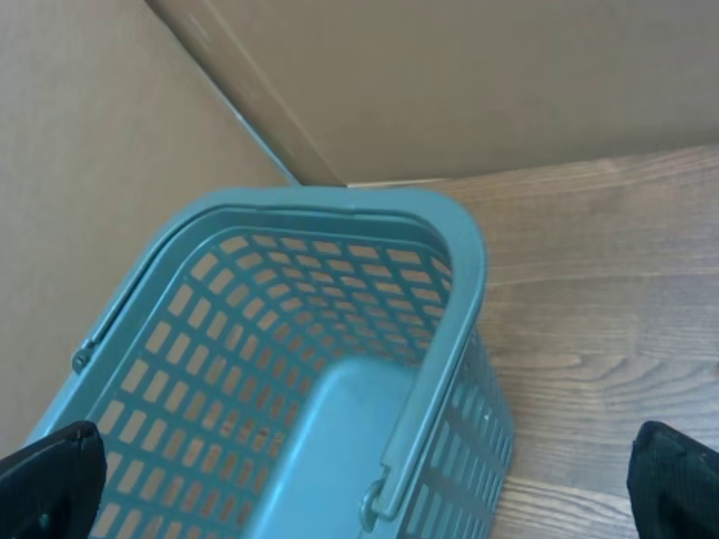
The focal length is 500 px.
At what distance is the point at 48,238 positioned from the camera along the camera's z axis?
21.46 inches

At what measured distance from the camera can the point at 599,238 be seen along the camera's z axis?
1.768ft

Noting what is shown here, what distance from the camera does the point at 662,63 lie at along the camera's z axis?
1.622ft

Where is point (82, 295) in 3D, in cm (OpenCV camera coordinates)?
(-32.3, 3.0, 57.5)

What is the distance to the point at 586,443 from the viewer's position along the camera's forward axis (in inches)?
17.19

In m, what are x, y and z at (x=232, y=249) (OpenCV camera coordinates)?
(-0.117, -0.018, 0.461)

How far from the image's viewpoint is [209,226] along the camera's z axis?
0.437 m

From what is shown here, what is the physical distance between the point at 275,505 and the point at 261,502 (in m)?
0.015

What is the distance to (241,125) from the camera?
2.632 feet

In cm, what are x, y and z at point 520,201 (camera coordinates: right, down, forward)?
(19.8, -8.4, 61.9)

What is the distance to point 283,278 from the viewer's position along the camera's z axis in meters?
0.474

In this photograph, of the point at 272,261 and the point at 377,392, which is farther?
the point at 377,392

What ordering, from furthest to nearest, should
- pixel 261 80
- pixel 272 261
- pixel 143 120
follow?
pixel 261 80, pixel 143 120, pixel 272 261

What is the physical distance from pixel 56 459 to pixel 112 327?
0.351m

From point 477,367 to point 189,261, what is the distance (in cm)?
27.1

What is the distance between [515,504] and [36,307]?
522 millimetres

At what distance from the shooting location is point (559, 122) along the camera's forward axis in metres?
0.592

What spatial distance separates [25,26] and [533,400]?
2.163ft

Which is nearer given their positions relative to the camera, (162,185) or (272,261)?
(272,261)

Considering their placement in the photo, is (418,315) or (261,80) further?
(261,80)

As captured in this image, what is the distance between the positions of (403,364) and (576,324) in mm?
179

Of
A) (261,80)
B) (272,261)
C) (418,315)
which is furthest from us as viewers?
(261,80)

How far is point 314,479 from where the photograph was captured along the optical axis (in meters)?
0.521
